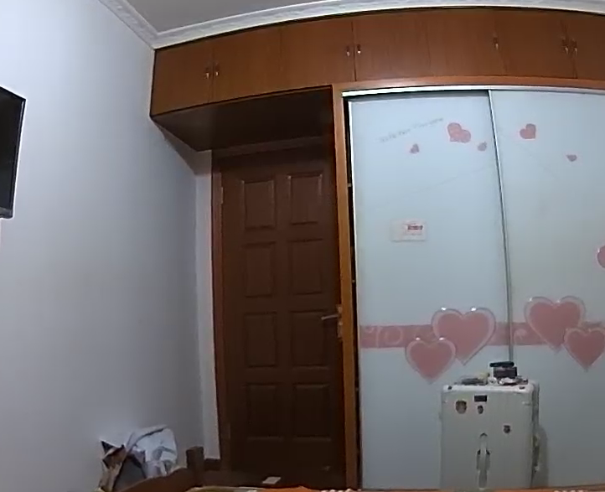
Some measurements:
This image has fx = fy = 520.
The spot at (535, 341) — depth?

It's 83.2 inches away.

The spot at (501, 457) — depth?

It's 67.3 inches away.

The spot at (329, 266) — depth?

It's 119.0 inches away.

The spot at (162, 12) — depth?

It's 101.3 inches away.

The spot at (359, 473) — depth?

It's 86.7 inches away.

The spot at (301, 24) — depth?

It's 103.5 inches away.

